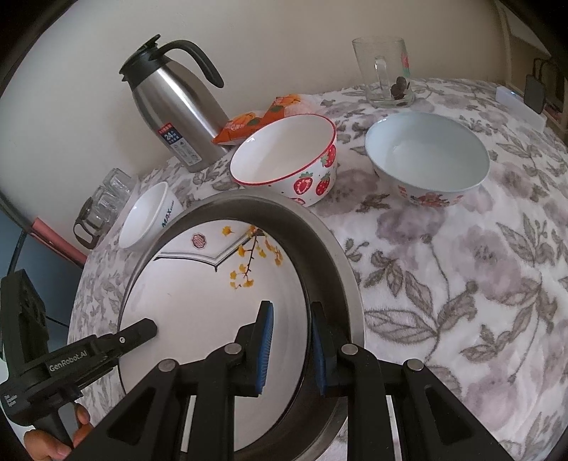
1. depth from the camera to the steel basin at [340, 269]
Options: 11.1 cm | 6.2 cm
11.1 cm
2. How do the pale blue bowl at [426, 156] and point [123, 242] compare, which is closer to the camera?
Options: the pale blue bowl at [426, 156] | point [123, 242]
the pale blue bowl at [426, 156]
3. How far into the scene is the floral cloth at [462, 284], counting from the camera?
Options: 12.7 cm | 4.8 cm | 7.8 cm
12.7 cm
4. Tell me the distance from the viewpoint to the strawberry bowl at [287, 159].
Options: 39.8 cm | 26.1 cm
26.1 cm
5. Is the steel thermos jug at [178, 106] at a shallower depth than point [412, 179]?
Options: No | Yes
No
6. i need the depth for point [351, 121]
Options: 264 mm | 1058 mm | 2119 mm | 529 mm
264 mm
